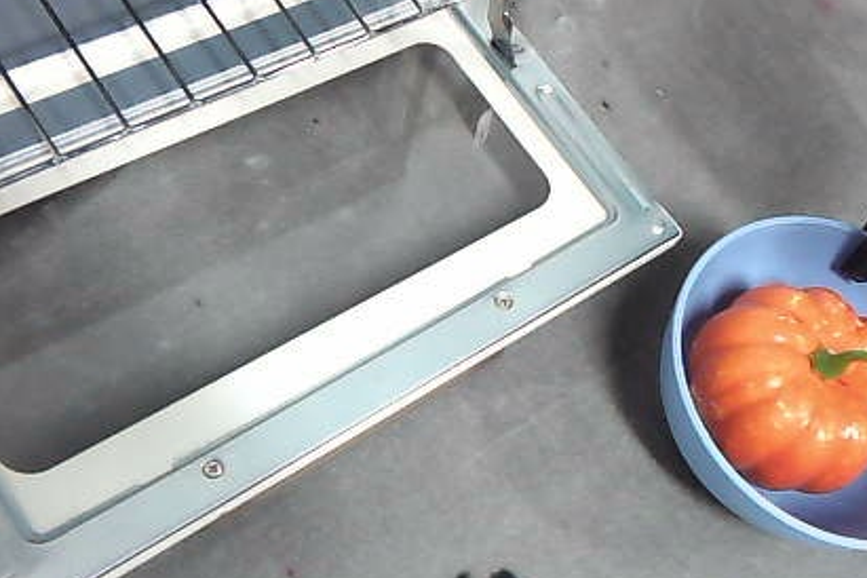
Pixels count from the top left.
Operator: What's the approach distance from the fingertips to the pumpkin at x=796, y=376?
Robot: The pumpkin at x=796, y=376 is 8.7 in ahead.
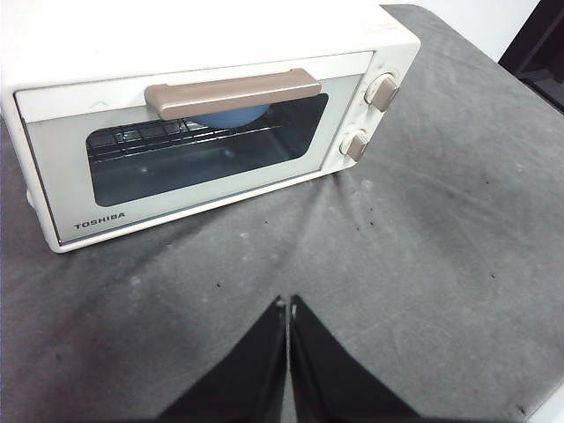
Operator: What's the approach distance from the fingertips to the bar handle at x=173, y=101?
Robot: The bar handle at x=173, y=101 is 6.3 in ahead.
